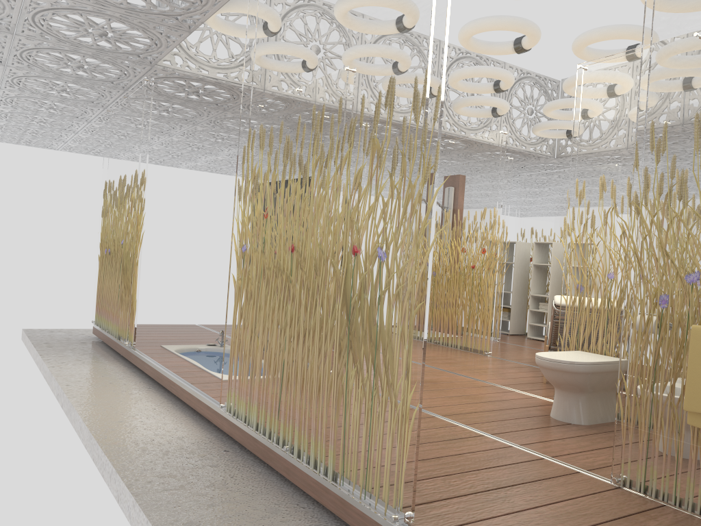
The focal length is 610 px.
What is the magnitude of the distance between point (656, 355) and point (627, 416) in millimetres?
329

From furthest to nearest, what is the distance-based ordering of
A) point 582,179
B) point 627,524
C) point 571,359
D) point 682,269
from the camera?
point 582,179, point 571,359, point 682,269, point 627,524

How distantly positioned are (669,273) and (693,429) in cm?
67

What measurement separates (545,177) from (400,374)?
8.01 metres

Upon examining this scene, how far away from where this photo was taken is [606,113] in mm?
4434

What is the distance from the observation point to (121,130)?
6.59 m

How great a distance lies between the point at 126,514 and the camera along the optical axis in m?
2.82

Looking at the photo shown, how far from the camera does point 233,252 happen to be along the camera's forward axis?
369cm

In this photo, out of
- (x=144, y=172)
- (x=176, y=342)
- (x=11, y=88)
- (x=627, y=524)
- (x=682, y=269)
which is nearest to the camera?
(x=627, y=524)

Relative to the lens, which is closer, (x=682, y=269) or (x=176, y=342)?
(x=682, y=269)

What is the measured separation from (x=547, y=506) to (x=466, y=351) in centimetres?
472

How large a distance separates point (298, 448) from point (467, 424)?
4.51ft

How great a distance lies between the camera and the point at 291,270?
3.04m

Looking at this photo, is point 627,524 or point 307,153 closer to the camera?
point 627,524

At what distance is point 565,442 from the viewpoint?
3574 mm

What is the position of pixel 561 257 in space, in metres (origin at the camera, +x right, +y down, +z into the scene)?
(3.13, -0.09, 9.01)

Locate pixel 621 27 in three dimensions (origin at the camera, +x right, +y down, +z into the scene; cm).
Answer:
(226, -196, 504)

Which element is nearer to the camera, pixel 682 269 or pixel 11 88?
pixel 682 269

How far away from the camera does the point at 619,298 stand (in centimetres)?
426

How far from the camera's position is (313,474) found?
278cm

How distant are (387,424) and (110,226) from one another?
538 cm

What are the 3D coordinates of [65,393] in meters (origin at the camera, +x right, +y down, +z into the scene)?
(-2.14, 0.98, 4.55)

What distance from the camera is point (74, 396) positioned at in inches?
177
